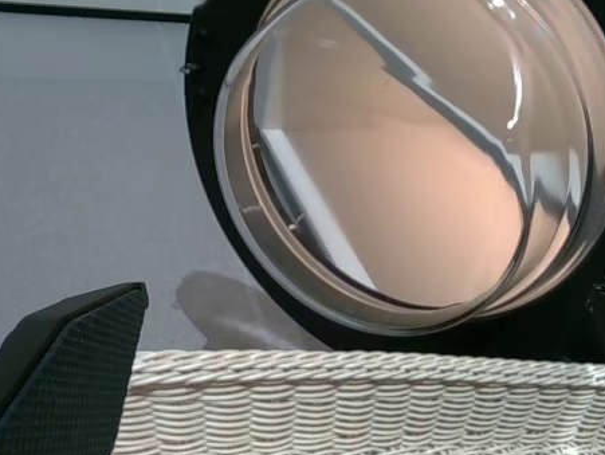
(1) Which is more close to camera, the spot at x=494, y=101 or the spot at x=545, y=356?
A) the spot at x=545, y=356 B) the spot at x=494, y=101
Solution: B
(2) Which is more close to camera, the spot at x=278, y=239 or the spot at x=546, y=278?
A) the spot at x=278, y=239 B) the spot at x=546, y=278
Solution: B
(3) Let me know the depth of the spot at x=374, y=137.
A) 91.8 cm B) 58.7 cm C) 37.5 cm
Solution: C
(4) camera to the spot at x=570, y=408 distance pls
A) 58.0 cm B) 21.4 cm C) 35.3 cm
Solution: C
(5) I'd like the distance from the camera to the spot at x=373, y=149.
A) 68.0 cm B) 37.9 cm
Solution: B
